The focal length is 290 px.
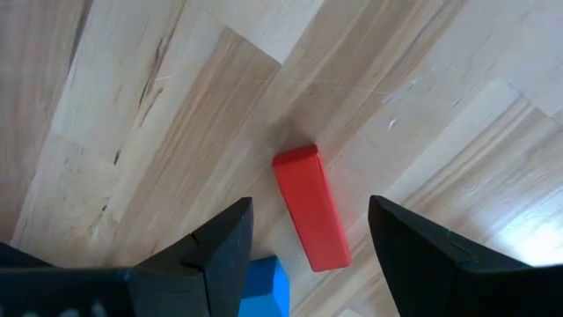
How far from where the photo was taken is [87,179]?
0.562 feet

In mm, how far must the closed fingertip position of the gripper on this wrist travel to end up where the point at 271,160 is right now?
59

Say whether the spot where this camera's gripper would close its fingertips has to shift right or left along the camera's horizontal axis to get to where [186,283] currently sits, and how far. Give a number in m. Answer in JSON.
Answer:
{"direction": "left", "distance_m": 0.028}

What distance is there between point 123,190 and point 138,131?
42 millimetres

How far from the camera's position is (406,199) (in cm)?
17.0

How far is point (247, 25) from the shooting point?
0.437 feet

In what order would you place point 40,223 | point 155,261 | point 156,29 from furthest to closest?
1. point 40,223
2. point 156,29
3. point 155,261

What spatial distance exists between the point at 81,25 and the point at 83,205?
108mm

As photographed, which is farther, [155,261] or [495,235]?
[495,235]

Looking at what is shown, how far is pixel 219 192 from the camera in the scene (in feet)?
0.565

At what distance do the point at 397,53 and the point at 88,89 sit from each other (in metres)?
0.158

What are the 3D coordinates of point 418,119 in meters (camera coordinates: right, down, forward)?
(0.069, -0.021, 0.149)

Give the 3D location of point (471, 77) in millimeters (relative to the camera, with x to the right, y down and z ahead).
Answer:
(91, -41, 139)

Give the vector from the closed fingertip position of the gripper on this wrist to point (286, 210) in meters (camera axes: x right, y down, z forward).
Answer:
(-0.010, 0.013, 0.067)

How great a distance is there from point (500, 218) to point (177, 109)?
0.660 ft

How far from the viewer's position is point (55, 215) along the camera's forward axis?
183 mm

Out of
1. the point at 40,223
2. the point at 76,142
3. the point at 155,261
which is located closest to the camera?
the point at 155,261

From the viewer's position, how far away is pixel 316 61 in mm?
139

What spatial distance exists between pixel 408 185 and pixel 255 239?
0.101 m

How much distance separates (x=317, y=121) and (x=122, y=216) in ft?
0.451

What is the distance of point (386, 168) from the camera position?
0.531 ft

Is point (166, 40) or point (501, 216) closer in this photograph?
point (166, 40)

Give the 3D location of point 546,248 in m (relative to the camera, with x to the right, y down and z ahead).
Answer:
(0.167, 0.057, 0.181)

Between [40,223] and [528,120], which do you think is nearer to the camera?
[528,120]

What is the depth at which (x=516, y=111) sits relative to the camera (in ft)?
0.478

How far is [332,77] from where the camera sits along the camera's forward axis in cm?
14.2

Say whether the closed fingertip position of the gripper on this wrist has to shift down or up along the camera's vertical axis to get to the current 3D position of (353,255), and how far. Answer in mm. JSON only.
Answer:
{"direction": "down", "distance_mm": 45}
